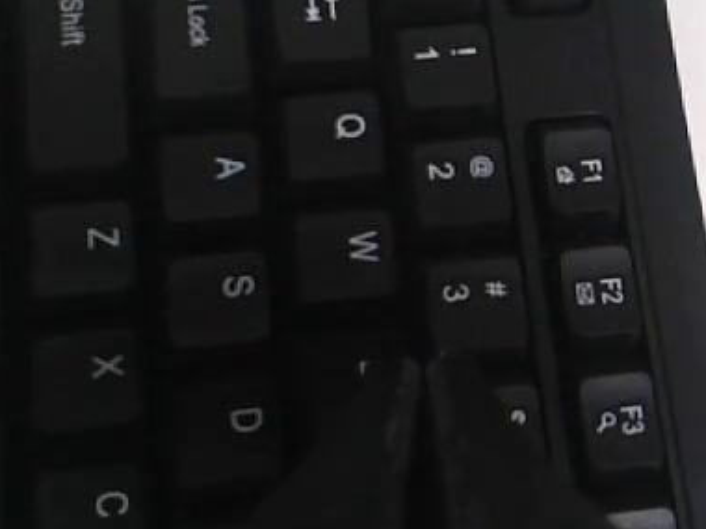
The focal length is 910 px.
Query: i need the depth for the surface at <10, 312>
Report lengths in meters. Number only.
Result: 0.136
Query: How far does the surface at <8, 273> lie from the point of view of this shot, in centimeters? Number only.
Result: 13.7
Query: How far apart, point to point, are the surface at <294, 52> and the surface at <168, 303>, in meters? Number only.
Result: 0.043
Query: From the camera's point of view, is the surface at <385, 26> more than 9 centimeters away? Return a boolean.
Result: True
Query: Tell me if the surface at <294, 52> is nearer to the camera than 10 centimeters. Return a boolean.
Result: False
